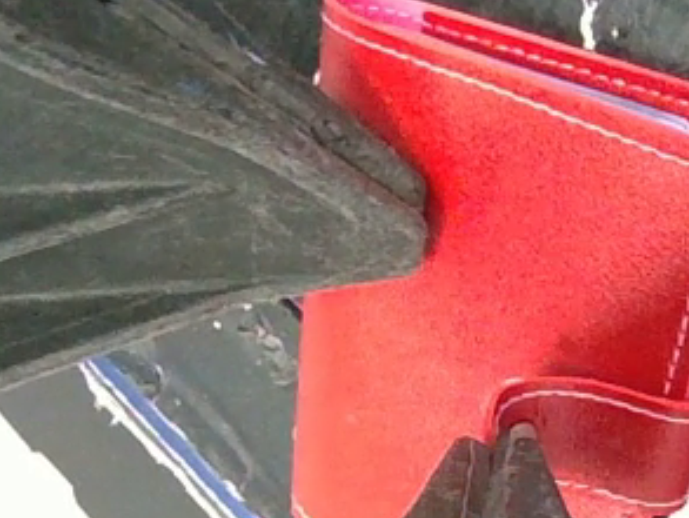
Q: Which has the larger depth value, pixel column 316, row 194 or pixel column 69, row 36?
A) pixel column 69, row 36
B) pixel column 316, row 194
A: B)
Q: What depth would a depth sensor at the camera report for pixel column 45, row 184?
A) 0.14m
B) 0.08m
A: A)
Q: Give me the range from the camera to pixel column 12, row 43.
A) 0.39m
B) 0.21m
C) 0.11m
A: C)
